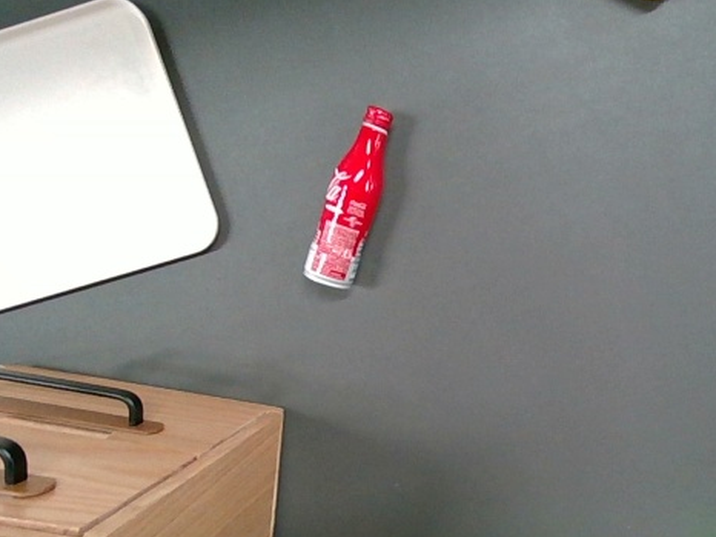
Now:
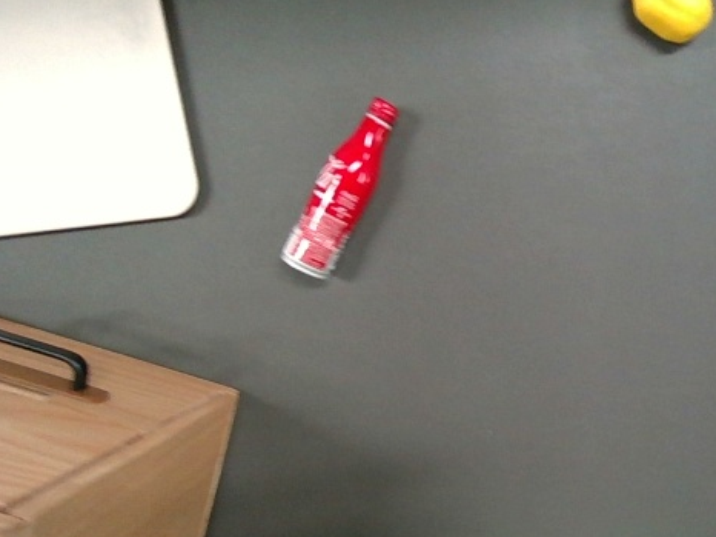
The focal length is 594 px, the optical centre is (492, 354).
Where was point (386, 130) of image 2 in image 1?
[383, 135]
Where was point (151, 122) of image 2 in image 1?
[166, 166]
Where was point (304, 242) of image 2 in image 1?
[323, 256]
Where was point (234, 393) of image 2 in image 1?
[279, 411]
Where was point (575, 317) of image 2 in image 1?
[597, 289]
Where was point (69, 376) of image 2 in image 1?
[125, 413]
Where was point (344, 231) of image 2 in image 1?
[359, 239]
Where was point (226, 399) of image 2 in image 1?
[272, 417]
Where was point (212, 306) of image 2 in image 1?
[247, 331]
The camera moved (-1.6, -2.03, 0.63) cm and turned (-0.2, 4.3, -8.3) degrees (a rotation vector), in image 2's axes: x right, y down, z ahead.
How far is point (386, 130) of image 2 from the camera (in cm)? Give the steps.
In image 1: (383, 135)
Lens distortion: small
Without the rotation = (383, 135) rotated by (0.2, -4.3, 8.3) degrees = (370, 112)
Shift in y = 112 − 130 = -18 px
Pixels from centre = 112 − 354 = -242 px
Depth = (focal length × move down − pixels from centre × move ahead) ÷ shift = (594 × (-2.03) − (-242) × 0.63) ÷ (-18) = (-1205.82 − (-152.46)) ÷ (-18) = -1053.36 ÷ (-18) = 58.5 cm
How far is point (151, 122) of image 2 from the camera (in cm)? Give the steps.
In image 1: (166, 166)
Lens distortion: small
Without the rotation = (166, 166) rotated by (0.2, -4.3, 8.3) degrees = (138, 105)
Shift in y = 105 − 122 = -17 px
Pixels from centre = 105 − 354 = -249 px
Depth = (focal length × move down − pixels from centre × move ahead) ÷ shift = (594 × (-2.03) − (-249) × 0.63) ÷ (-17) = (-1205.82 − (-156.87)) ÷ (-17) = -1048.95 ÷ (-17) = 61.7 cm
